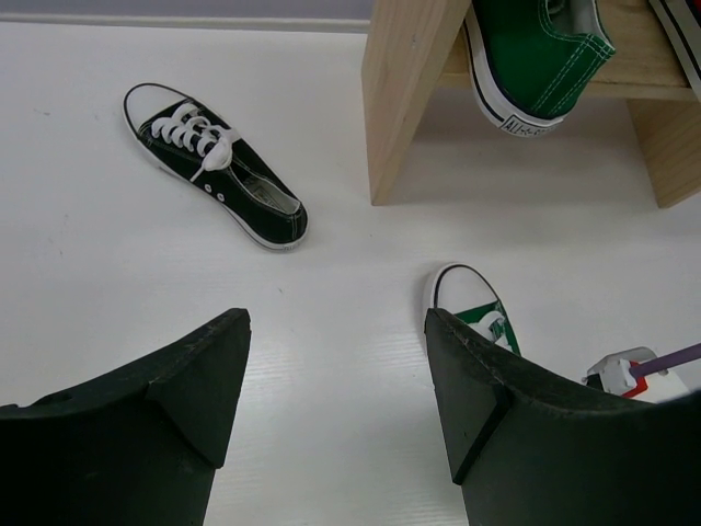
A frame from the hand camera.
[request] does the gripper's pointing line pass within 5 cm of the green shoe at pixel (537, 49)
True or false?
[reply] false
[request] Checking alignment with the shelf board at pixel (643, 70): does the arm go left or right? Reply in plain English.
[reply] Should be right.
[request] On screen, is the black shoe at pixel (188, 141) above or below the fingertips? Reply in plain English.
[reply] The black shoe at pixel (188, 141) appears above the fingertips in the image.
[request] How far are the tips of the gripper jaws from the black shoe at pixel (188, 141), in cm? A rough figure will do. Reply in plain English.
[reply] approx 34 cm
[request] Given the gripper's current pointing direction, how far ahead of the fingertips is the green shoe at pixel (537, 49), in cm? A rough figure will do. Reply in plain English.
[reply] 19 cm along the approach axis.
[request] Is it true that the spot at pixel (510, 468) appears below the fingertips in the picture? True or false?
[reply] True.
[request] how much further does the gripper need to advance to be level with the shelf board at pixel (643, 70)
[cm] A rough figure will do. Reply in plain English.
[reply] Roughly 25 cm.
